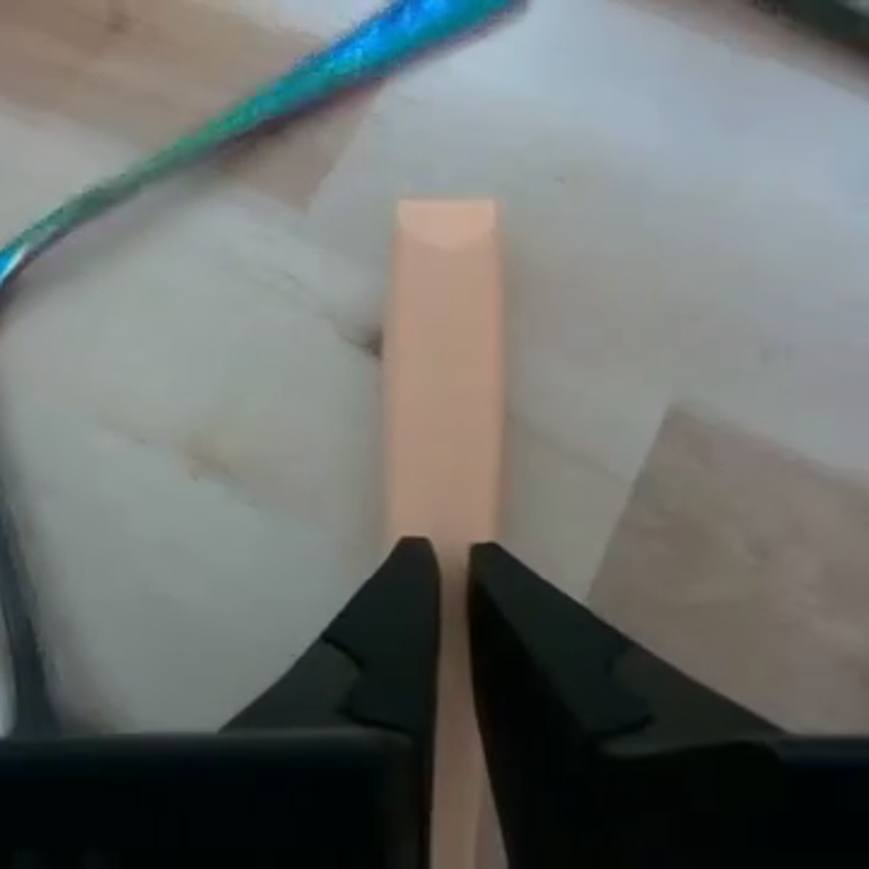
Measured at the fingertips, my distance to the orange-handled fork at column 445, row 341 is 3.6 cm.
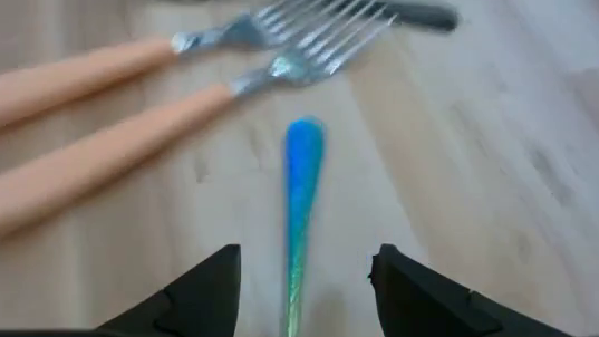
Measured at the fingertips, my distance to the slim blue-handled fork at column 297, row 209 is 4.6 cm.
